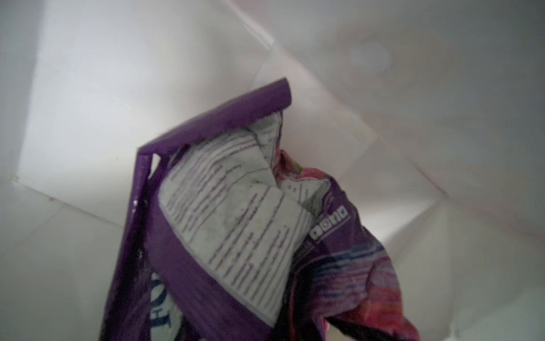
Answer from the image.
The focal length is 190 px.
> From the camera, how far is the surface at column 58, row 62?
Somewhere near 3.0 inches.
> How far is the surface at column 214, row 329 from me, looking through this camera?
2.3 inches.
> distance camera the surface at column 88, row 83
Depth: 3.2 inches.
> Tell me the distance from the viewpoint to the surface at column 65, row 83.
3.1 inches from the camera.
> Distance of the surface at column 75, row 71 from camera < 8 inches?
Yes.
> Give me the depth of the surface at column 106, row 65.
Maybe 3.3 inches.
